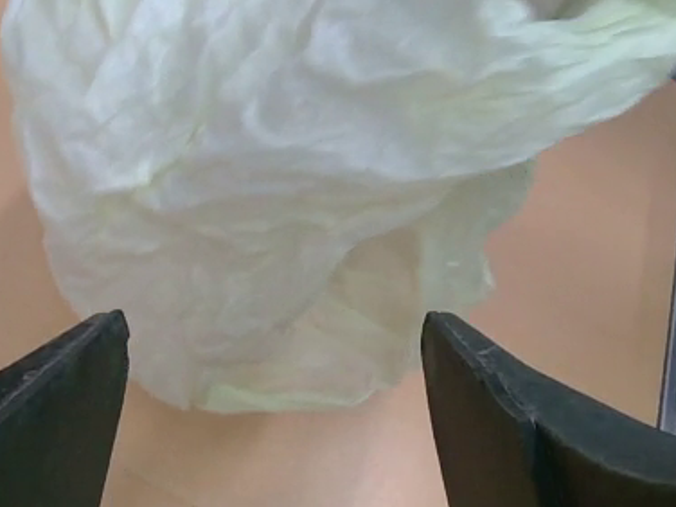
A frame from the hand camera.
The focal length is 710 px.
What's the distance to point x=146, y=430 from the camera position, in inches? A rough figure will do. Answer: Its depth is about 15 in.
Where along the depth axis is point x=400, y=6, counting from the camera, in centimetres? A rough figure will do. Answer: The depth is 19 cm.
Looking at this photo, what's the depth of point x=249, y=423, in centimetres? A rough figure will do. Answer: It's roughly 40 cm from the lens.
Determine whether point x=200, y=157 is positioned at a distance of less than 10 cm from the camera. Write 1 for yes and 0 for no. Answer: 0
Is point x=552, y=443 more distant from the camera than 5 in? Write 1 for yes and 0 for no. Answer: 0
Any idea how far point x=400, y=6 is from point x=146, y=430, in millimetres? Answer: roughly 272 mm
